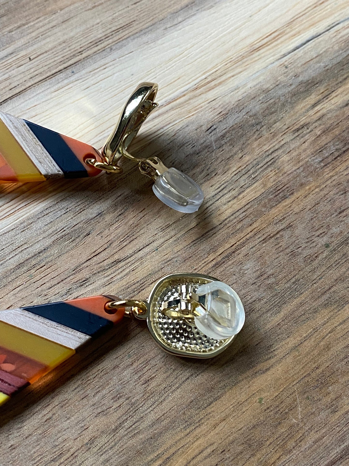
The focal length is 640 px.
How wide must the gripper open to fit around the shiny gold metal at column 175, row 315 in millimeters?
14
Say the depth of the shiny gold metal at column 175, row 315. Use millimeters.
104
